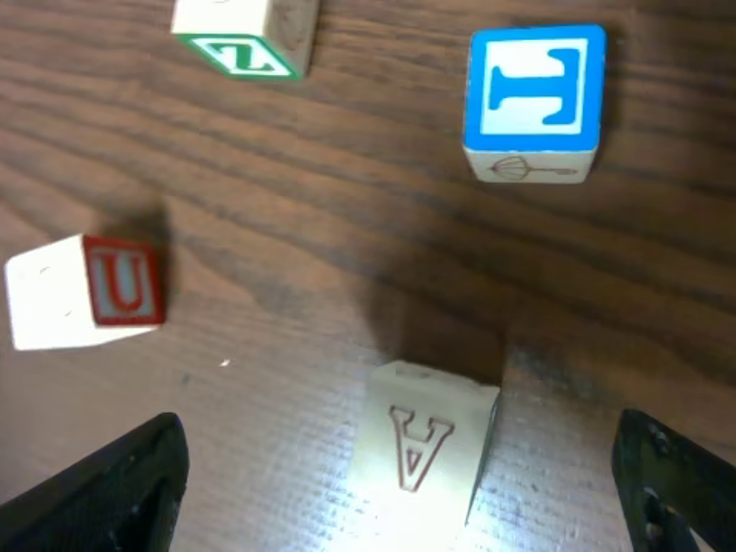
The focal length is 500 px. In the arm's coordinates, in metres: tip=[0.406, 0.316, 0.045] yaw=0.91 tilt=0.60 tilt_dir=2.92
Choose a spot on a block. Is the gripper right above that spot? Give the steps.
Block: pixel (425, 437)
Going straight down, the gripper lands at: (417, 433)
Offset right in the image ≈ 0.002 m
Offset up in the image ≈ -0.001 m
Image right, in the arm's axes = (cos(yaw), sin(yaw)) = (cos(0.91), sin(0.91)) = (0.614, 0.790)
Image up, in the arm's axes = (-sin(yaw), cos(yaw)) = (-0.790, 0.614)
Move = offset right × image right + offset up × image up = 0.002 × (0.614, 0.790) + (-0.001) × (-0.790, 0.614) = (0.002, 0.001) m
New position = tip + move = (0.406, 0.316) + (0.002, 0.001) = (0.408, 0.317) m
Length of the move = √(0.002² + 0.001²) = 0.002 m
Lined up (within 0.02 m)? 0.002 < 0.02, so yes
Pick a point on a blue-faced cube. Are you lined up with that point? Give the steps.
Blue-faced cube: pixel (534, 92)
Going straight down, the gripper lands at: (417, 433)
Offset right in the image ≈ 0.028 m
Offset up in the image ≈ 0.078 m
Image right, in the arm's axes = (cos(yaw), sin(yaw)) = (cos(0.91), sin(0.91)) = (0.614, 0.790)
Image up, in the arm's axes = (-sin(yaw), cos(yaw)) = (-0.790, 0.614)
Move = offset right × image right + offset up × image up = 0.028 × (0.614, 0.790) + 0.078 × (-0.790, 0.614) = (-0.044, 0.070) m
New position = tip + move = (0.406, 0.316) + (-0.044, 0.070) = (0.362, 0.386) m
Length of the move = √((-0.044)² + 0.070²) = 0.083 m
Lined up (within 0.02 m)? 0.083 ≥ 0.02, so no
